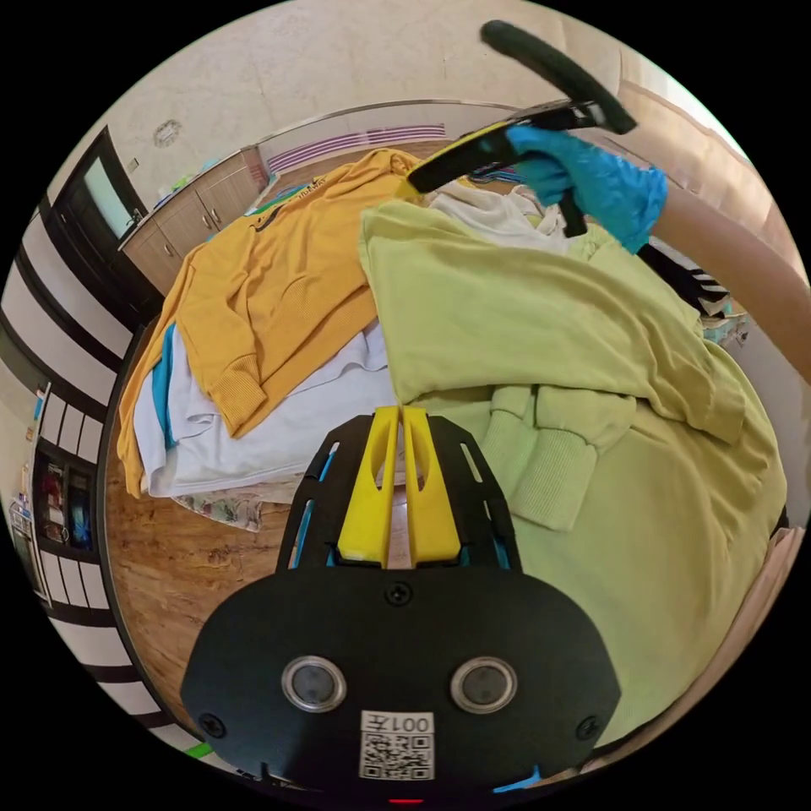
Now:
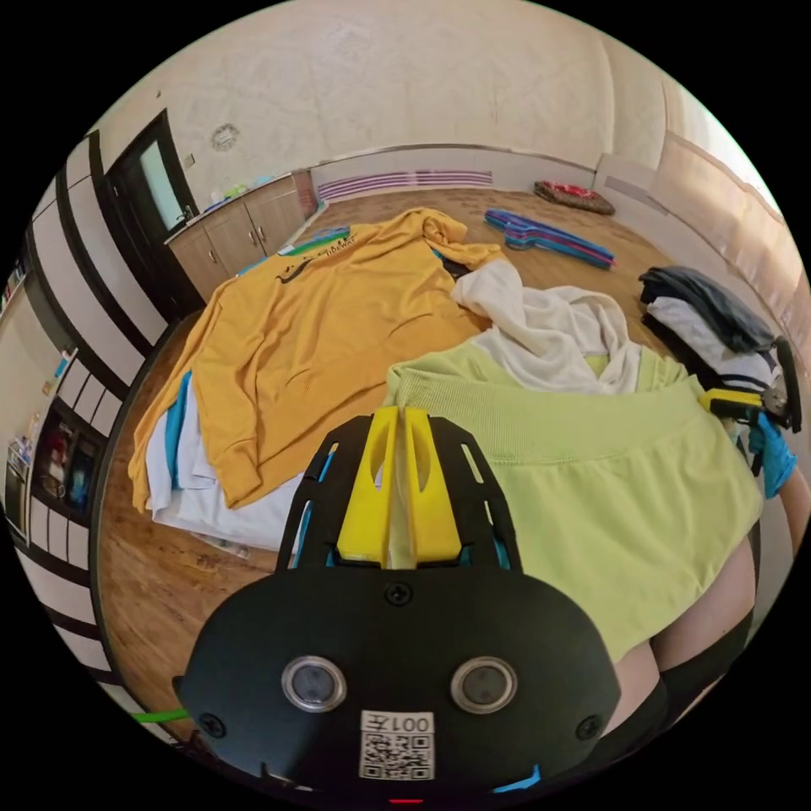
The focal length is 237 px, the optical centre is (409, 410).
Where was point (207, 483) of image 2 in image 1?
[205, 423]
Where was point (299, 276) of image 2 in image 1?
[272, 222]
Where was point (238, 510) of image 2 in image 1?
[243, 438]
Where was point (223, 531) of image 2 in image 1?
[228, 472]
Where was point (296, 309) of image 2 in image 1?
[274, 249]
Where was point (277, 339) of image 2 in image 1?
[261, 273]
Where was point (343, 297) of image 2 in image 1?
[325, 223]
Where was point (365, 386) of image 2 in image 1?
[364, 283]
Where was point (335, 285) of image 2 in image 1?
[314, 217]
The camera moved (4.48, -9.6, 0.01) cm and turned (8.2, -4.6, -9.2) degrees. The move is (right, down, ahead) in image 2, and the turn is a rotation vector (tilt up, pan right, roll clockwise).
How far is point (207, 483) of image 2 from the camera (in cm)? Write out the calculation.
Match in image 1: (205, 423)
Lens distortion: too large to triangulate
Estimated depth ~ 26.4 cm
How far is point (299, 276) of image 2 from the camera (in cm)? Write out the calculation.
Match in image 1: (272, 222)
Lens distortion: too large to triangulate
Estimated depth ~ 45.8 cm
